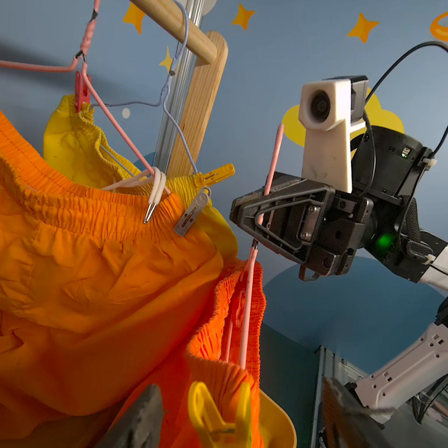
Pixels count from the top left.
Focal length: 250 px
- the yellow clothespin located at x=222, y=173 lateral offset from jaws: Left by 25 millimetres.
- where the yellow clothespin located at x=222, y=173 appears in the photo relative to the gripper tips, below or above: Above.
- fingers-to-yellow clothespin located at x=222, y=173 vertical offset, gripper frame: Up by 15 millimetres.
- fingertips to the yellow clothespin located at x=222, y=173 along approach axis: 275 millimetres.
